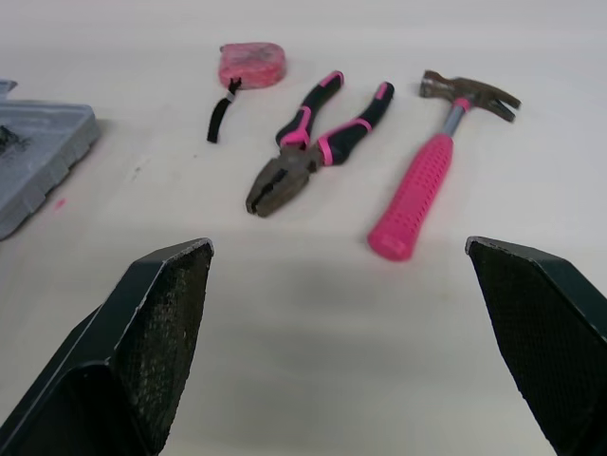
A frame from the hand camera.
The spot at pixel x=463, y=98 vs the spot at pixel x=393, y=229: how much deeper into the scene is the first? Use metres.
Approx. 0.086 m.

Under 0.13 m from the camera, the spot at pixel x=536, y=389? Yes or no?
Yes.

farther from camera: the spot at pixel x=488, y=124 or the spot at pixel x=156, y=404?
The spot at pixel x=488, y=124.

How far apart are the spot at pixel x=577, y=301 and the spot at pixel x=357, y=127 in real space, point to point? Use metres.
Approx. 0.202 m.

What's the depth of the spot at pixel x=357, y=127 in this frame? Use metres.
Approx. 0.248 m.

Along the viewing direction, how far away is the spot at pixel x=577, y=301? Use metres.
Approx. 0.063 m.

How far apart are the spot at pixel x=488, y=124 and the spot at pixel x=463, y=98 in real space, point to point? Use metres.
Approx. 0.031 m.

